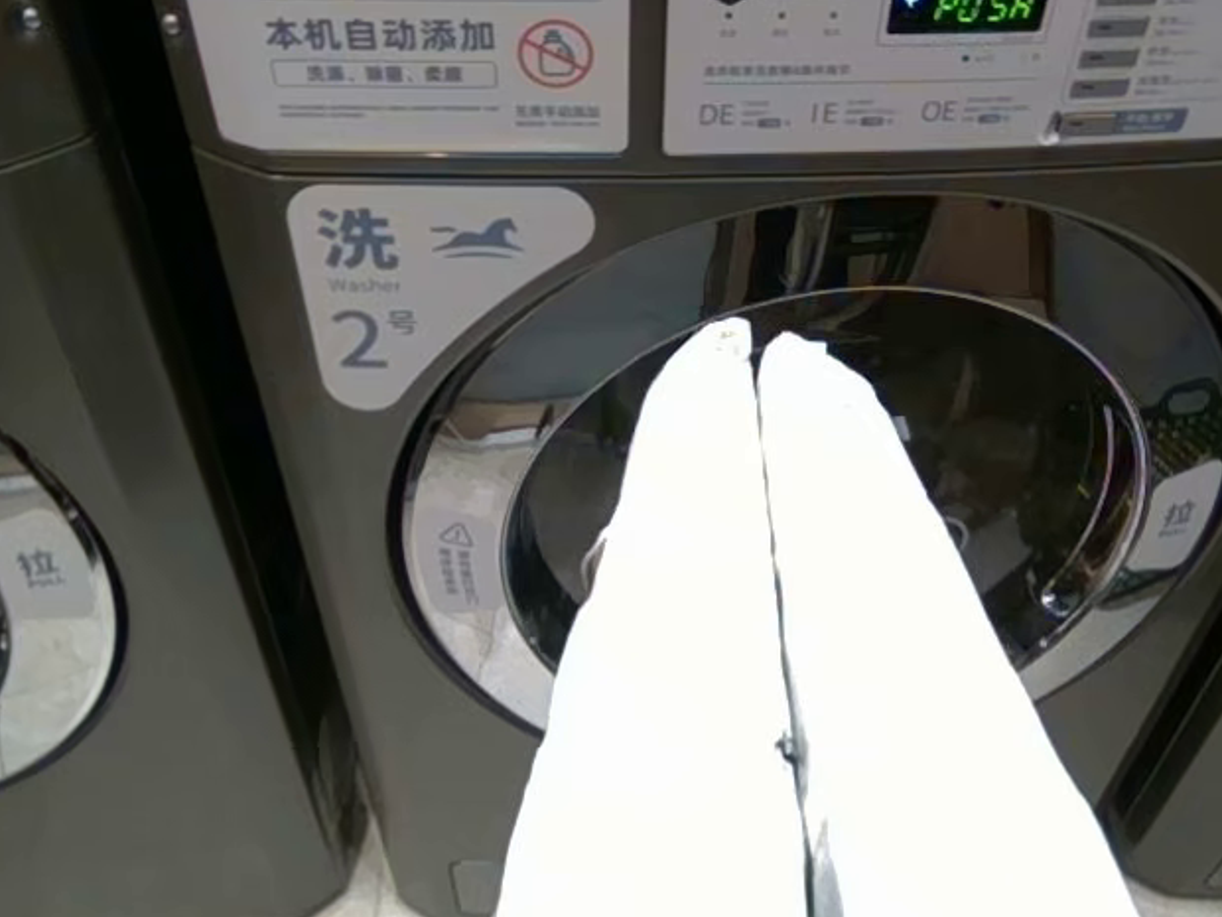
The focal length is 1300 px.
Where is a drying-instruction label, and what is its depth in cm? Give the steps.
Position in the image: (385, 40)
Edges: (195, 37), (628, 48)
Size in pixels = sqrt((628 - 195)^2 + (48 - 37)^2) = 433 px
Actual size ≈ 18.9 cm
Distance = focal length * actual size / size in pixels = 1300 * 18.9 / 433 = 56.7 cm
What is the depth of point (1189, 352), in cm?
74.1
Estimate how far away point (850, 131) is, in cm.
60.0
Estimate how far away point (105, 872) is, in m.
1.10
